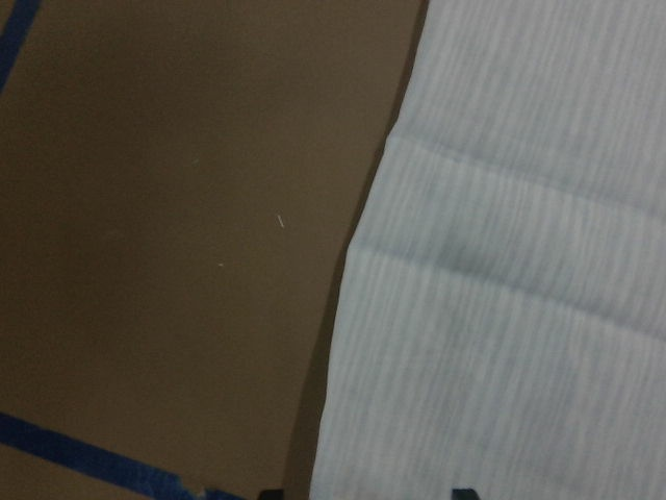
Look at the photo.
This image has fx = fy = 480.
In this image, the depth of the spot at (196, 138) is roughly 7.2 in.
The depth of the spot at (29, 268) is 6.9 in.
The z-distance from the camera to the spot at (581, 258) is 6.9 in.
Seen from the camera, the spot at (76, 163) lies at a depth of 7.1 in.
